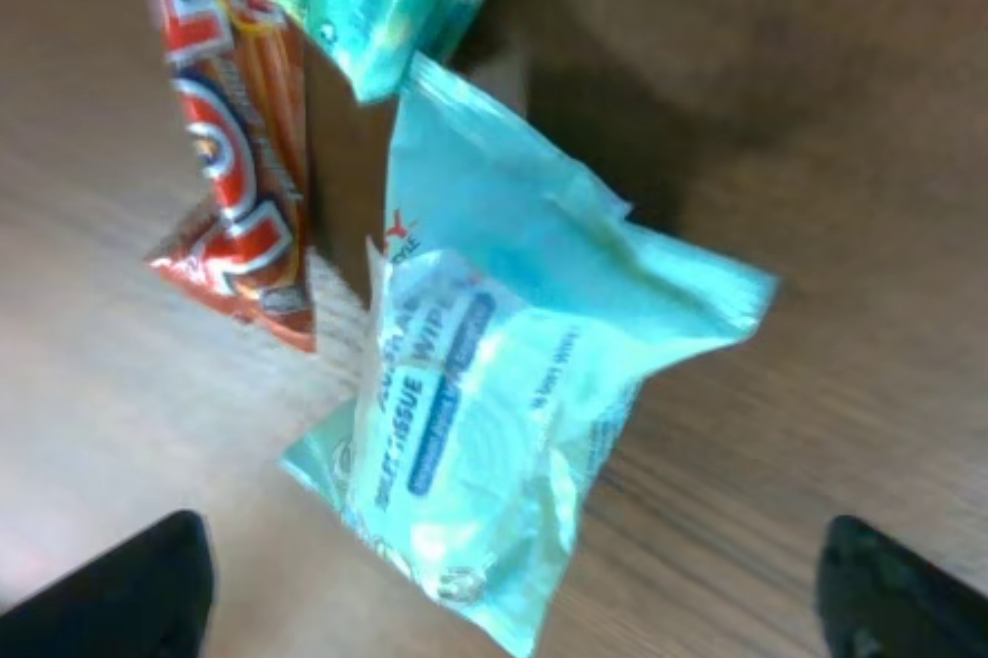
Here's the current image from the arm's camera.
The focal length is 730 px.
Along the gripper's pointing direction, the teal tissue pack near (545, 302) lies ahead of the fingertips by 4 cm.
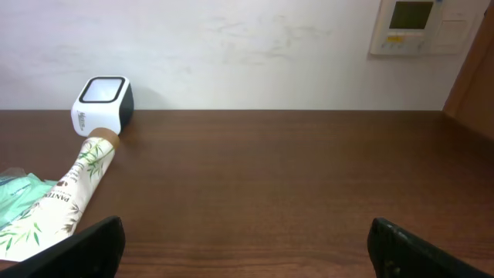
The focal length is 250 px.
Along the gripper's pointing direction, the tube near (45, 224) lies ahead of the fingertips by 13 cm.
